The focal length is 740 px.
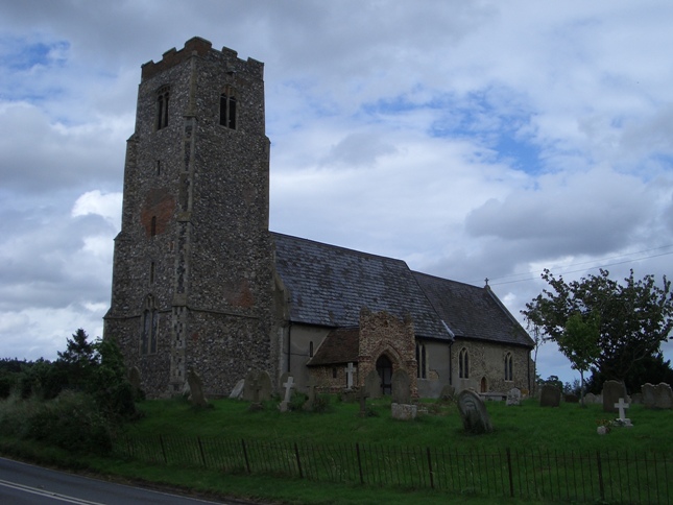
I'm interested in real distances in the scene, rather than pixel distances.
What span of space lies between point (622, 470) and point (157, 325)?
2399 centimetres

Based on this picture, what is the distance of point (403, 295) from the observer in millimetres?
44531

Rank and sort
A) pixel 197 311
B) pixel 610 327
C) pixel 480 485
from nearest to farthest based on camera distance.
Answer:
pixel 480 485 → pixel 197 311 → pixel 610 327

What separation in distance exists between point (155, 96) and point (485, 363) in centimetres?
2515

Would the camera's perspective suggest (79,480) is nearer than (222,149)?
Yes

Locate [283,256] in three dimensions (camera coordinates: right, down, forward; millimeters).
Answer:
(-2902, 199, 40188)

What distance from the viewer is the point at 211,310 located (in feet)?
116

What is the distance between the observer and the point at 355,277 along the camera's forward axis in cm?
4309

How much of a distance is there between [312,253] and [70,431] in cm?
1998

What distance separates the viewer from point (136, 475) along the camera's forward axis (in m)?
21.0

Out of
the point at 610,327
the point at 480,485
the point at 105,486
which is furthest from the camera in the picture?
the point at 610,327

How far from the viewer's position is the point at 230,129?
125 ft

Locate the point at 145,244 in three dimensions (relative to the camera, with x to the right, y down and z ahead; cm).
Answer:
(-959, -39, 3700)

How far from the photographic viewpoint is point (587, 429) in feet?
67.3

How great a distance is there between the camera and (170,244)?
35.4 m

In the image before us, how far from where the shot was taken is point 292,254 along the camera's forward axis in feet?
134

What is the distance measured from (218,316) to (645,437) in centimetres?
2170

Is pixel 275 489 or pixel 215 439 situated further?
pixel 215 439

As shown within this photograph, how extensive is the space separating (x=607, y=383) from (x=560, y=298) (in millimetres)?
20872

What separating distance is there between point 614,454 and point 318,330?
21670mm

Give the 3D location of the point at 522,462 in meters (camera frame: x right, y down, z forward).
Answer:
(4.44, 5.02, 17.61)

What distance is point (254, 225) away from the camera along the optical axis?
38344 millimetres

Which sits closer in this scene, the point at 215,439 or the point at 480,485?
the point at 480,485
